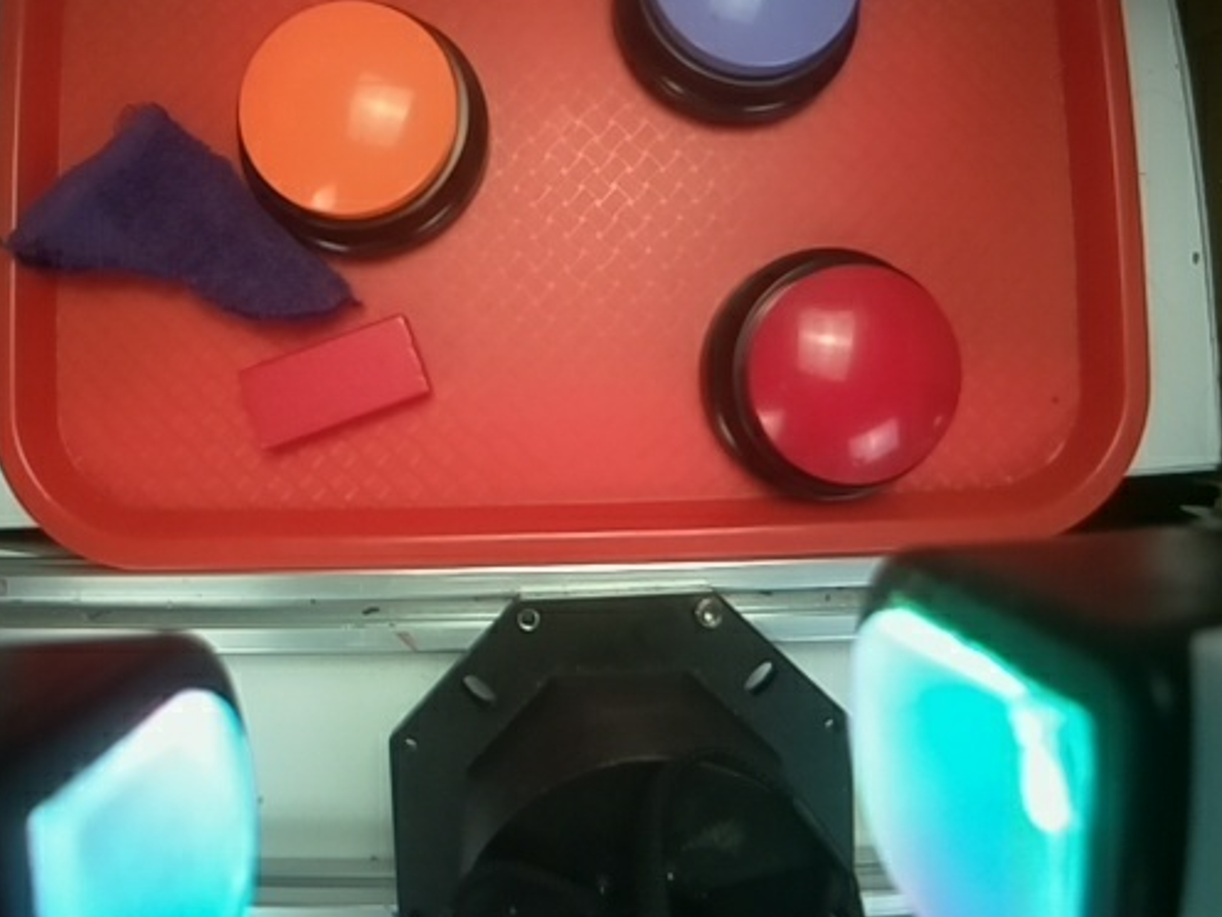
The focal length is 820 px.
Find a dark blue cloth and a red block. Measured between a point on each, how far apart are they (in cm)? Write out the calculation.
Dark blue cloth: at (166, 223), depth: about 28.1 cm
Red block: at (336, 380), depth: about 28.3 cm
Difference in the image plane: about 8.2 cm
Depth difference = 28.3 - 28.1 = 0.2 cm
Straight-line distance = sqrt(difference in the image plane^2 + depth difference^2) = sqrt(8.2^2 + 0.2^2) = 8.2 cm
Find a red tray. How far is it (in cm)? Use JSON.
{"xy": [545, 499], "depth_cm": 29.0}
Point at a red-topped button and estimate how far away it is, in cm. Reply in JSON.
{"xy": [841, 368], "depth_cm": 25.6}
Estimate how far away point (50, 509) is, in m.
0.276
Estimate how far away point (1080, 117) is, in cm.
29.1
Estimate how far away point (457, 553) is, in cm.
27.6
